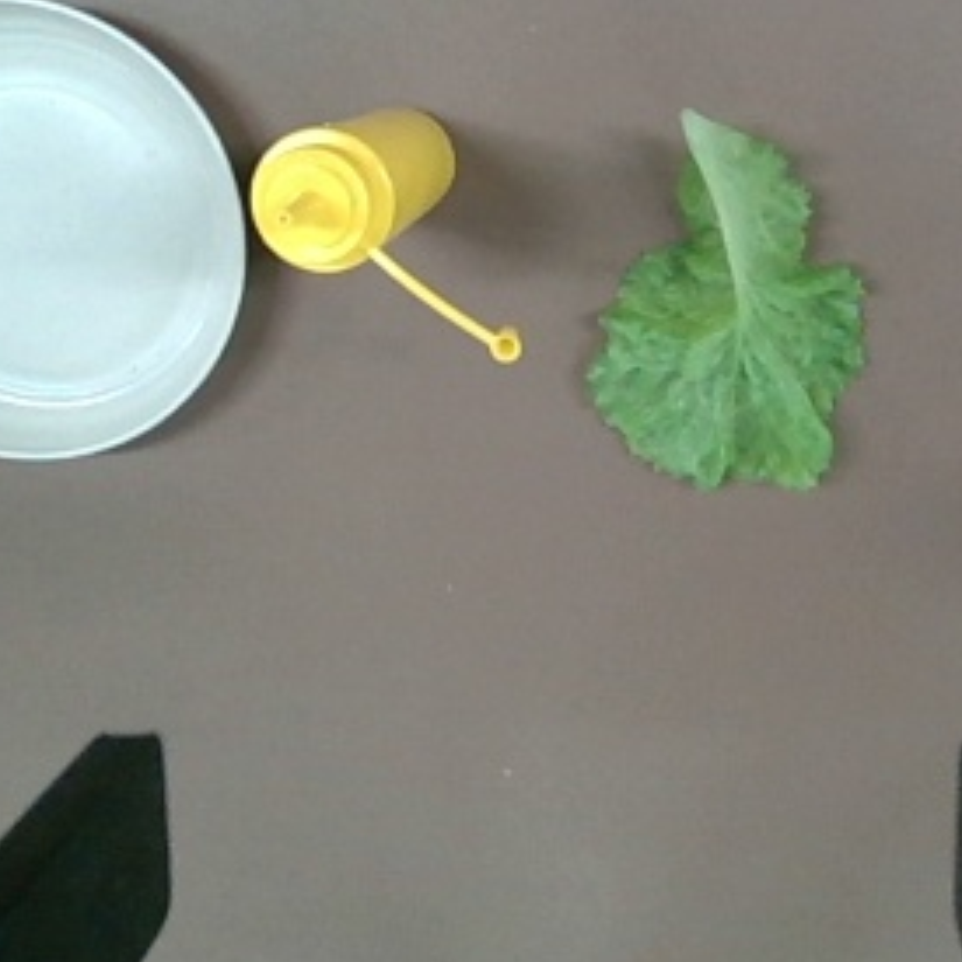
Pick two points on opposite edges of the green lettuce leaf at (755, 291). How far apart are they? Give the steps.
Real size ≈ 13.9 cm
Edges: (679, 478), (800, 183)
Apparent size = sqrt((800 - 679)^2 + (478 - 183)^2) = 319 px
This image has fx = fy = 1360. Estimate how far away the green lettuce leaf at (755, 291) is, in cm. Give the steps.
Depth = focal length * real size / apparent size = 1360 * 13.9 / 319 = 59.3 cm
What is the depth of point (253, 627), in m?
0.626
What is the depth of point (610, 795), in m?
0.639
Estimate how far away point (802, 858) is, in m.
0.644
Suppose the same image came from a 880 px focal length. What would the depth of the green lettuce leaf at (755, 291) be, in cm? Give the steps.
Depth = focal length * real size / apparent size = 880 * 13.9 / 319 = 38.3 cm
